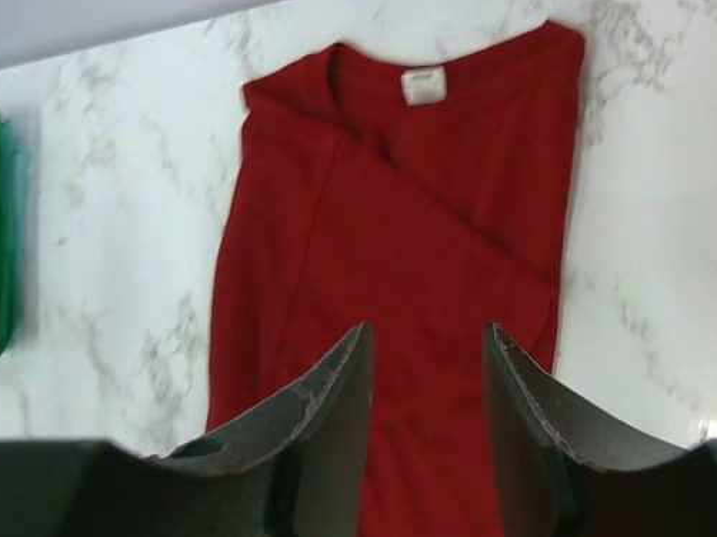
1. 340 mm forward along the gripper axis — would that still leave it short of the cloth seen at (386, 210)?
No.
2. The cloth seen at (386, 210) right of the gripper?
No.
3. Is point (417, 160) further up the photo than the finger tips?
Yes.
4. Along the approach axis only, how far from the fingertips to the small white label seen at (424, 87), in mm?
240 mm.
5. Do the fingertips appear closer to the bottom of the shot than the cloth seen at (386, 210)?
Yes.
